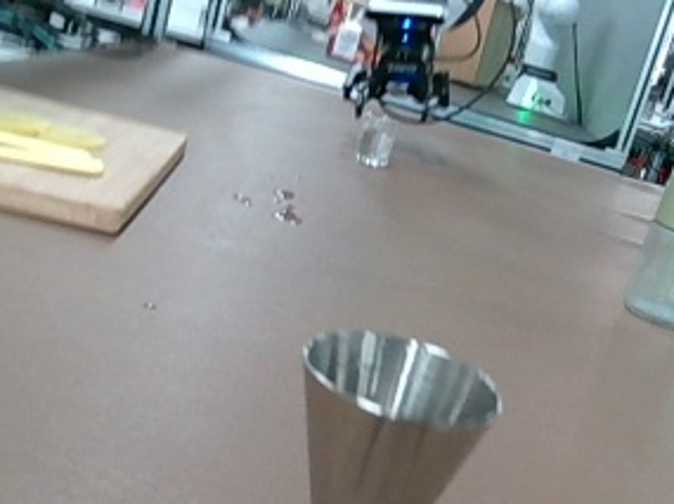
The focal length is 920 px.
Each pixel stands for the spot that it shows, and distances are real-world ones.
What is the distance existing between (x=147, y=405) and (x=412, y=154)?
101.9cm

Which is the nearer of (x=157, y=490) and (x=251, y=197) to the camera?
(x=157, y=490)

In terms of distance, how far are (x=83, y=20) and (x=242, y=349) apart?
135.7 cm

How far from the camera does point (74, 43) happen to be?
153.9cm

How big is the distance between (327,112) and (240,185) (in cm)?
74.7

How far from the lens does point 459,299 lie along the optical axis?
70.7 cm

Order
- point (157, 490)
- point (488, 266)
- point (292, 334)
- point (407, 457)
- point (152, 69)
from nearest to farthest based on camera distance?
point (407, 457)
point (157, 490)
point (292, 334)
point (488, 266)
point (152, 69)

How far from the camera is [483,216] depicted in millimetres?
1063

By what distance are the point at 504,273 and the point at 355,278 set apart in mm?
191

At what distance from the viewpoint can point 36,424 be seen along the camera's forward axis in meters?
0.37

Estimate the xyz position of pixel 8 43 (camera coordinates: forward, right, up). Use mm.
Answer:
(1362, -470, 297)

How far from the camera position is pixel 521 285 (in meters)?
0.80

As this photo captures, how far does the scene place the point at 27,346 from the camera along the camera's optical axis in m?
0.44

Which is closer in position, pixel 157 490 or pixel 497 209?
pixel 157 490

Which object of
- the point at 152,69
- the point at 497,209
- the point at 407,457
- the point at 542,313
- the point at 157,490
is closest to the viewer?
the point at 407,457

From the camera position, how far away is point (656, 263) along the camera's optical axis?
2.648 ft

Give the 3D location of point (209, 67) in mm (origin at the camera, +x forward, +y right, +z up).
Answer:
(1744, -234, 340)

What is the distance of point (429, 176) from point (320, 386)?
3.508 ft

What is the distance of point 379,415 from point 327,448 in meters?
0.02

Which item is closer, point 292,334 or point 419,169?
point 292,334

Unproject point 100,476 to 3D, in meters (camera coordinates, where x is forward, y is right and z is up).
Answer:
(0.348, -0.089, -0.085)

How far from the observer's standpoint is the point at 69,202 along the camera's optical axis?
0.62 metres

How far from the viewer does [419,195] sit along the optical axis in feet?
3.57
